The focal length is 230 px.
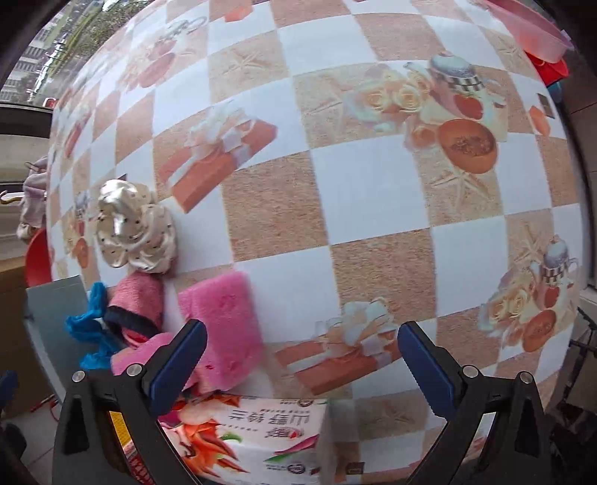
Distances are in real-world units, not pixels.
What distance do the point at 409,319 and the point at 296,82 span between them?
18.2 centimetres

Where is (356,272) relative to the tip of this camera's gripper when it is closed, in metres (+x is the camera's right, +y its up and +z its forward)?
(0.033, 0.026, 0.012)

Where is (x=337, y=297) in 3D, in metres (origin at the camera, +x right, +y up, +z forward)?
(0.023, -0.027, 0.146)

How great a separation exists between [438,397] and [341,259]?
9.8 centimetres

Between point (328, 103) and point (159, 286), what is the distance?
19.5cm

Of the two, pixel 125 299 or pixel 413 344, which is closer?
pixel 413 344

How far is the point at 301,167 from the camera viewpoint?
0.456 feet

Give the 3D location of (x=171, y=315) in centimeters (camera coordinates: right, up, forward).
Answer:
(-11.5, -5.4, 17.7)

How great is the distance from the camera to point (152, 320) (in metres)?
0.16

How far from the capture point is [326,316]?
0.15 meters

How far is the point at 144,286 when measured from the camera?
15.9 centimetres

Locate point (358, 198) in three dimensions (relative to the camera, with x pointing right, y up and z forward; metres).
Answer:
(0.035, 0.035, 0.135)

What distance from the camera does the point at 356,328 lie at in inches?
5.77

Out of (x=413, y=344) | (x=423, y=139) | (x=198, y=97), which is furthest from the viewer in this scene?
(x=198, y=97)

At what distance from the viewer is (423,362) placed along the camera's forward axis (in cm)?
7.7

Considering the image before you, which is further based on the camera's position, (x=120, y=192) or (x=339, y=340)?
(x=339, y=340)

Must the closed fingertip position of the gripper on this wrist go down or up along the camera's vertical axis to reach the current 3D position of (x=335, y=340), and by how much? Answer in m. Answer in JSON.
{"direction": "down", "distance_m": 0.023}

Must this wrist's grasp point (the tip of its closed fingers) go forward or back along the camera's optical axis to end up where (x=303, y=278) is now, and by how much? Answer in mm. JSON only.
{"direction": "forward", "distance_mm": 19}

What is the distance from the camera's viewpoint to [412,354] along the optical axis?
0.09m

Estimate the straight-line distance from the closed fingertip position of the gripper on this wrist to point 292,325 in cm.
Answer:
2.9

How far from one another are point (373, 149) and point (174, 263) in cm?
17.0

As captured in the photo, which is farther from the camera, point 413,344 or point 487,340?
point 487,340

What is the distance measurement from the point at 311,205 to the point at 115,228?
13.2 cm

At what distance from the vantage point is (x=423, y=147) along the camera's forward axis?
0.12 meters

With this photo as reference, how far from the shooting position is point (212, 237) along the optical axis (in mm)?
158

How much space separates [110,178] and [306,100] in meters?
0.21

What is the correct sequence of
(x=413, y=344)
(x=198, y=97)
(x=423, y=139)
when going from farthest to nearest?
(x=198, y=97) → (x=423, y=139) → (x=413, y=344)
